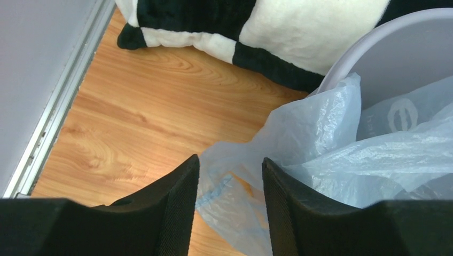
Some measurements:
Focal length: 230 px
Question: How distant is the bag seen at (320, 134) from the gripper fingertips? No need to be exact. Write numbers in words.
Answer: six centimetres

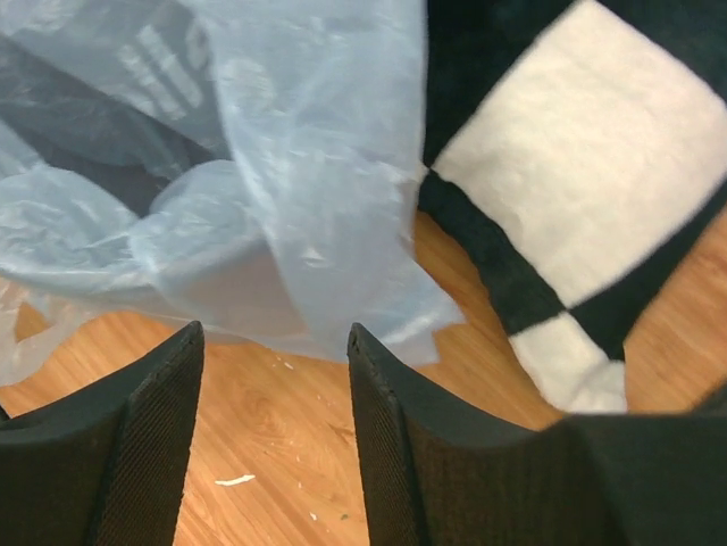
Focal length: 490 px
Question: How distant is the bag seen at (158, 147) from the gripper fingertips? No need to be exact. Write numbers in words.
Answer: eighteen centimetres

